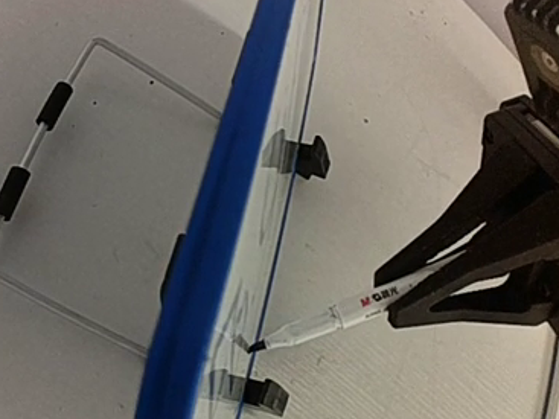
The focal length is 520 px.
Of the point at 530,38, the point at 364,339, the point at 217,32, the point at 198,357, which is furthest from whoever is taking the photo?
the point at 217,32

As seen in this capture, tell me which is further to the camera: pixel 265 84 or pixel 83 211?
pixel 83 211

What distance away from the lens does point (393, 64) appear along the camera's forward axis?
47.5 cm

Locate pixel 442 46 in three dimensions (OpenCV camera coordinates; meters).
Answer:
(0.188, -0.181, 0.550)

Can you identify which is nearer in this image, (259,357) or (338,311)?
(338,311)

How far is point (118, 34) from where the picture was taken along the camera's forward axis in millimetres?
314

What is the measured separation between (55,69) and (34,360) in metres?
0.170

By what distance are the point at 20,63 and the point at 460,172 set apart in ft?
1.241

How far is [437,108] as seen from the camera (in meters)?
0.486

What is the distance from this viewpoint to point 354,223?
36.3 cm

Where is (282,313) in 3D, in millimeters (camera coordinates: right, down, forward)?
(2, 61, 303)

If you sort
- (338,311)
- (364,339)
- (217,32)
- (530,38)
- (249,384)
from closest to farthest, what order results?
1. (530,38)
2. (338,311)
3. (249,384)
4. (364,339)
5. (217,32)

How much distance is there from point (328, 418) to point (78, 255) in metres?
0.173

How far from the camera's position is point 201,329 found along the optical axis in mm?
54

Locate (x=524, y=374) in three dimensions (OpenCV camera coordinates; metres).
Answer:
(0.226, 0.142, 0.419)

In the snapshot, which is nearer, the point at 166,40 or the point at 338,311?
the point at 338,311

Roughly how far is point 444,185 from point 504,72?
0.287m

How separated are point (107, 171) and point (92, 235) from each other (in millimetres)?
39

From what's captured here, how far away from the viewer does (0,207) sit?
0.225 meters

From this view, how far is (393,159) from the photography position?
41.6 centimetres

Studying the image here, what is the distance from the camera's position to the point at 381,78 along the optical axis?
45.3 cm

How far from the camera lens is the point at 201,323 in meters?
0.054

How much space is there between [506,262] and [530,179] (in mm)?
39
